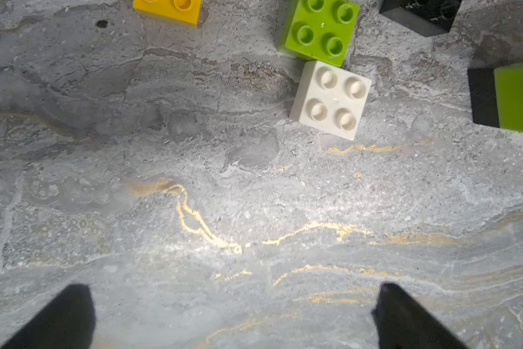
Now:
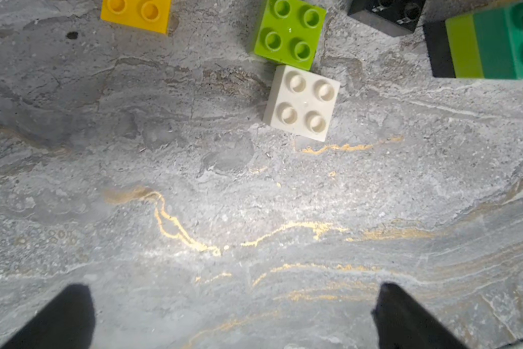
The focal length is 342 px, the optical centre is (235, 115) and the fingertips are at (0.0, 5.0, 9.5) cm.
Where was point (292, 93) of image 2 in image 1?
[322, 89]
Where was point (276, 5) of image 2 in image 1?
out of view
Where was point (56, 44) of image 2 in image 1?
[86, 32]
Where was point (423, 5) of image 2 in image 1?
[459, 4]
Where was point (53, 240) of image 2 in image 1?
[75, 230]
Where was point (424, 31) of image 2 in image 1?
[457, 32]
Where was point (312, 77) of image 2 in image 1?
[344, 73]
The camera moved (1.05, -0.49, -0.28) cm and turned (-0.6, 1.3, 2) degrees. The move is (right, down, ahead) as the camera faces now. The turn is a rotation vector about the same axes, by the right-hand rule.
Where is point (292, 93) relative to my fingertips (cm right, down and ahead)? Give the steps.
Match in image 1: (322, 89)
Lens distortion: small
Without the rotation = (322, 89) rotated by (0.6, -1.3, -2) degrees = (313, 83)
Shift in x = 313 - 292 = 21 px
Pixels from centre = 313 - 235 = 78 px
Depth = (focal length × move right - pixels from centre × move ahead) / shift = (342 × 1.05 - 78 × (-0.28)) / 21 = (359.1 - (-21.84)) / 21 = 380.94 / 21 = 18.1 cm
Right of the camera = (x - centre x) × depth / focal length = (292 - 235) × 18.1 / 342 = 3.0 cm
Down from the camera = (y - centre y) × depth / focal length = (93 - 115) × 18.1 / 342 = -1.2 cm
Offset = (right, down, depth) - fingertips = (3.0, -1.2, 18.1) - (0.0, 5.0, 9.5) = (3.0, -6.2, 8.6) cm
Would closing now pinch that exact spot? no
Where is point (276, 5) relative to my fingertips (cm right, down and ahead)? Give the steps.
Match in image 1: out of view, so can't triangulate
Depth ≈ 17.1 cm
Right of the camera ≈ 2.1 cm
Down from the camera ≈ -5.1 cm
Offset = (right, down, depth) - fingertips = (2.1, -5.1, 17.1) - (0.0, 5.0, 9.5) = (2.1, -10.1, 7.6) cm
Would closing now pinch that exact spot? no
